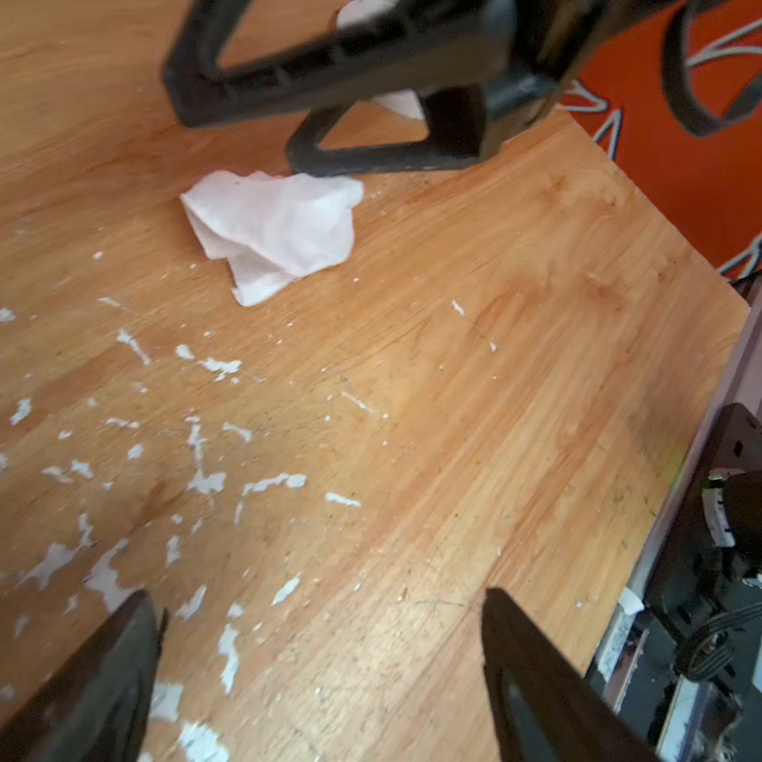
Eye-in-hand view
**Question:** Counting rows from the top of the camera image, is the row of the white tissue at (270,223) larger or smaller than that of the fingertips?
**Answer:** smaller

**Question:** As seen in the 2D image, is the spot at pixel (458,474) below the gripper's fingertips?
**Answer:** no

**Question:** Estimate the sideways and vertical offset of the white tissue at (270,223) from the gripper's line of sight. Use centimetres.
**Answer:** left: 2.4 centimeters / up: 5.4 centimeters

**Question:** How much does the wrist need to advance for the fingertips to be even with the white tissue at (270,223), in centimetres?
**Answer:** around 14.8 centimeters

